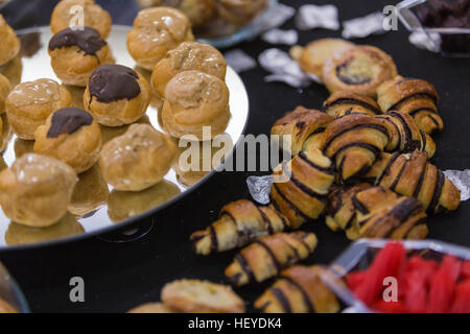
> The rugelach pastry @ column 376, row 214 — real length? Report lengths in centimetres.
~6.7 cm
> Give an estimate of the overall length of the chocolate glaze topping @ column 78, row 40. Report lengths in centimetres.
~4.3 cm
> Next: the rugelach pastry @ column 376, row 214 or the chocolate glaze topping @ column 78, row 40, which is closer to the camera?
the rugelach pastry
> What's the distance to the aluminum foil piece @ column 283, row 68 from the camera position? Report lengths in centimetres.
~80.1 cm
